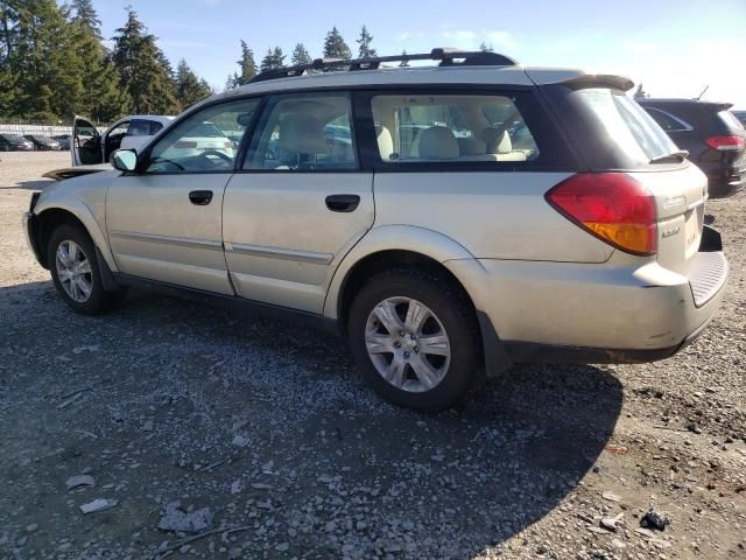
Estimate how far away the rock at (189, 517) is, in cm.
240.6
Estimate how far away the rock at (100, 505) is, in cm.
249.2
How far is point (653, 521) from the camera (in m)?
2.371
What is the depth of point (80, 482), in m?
2.650
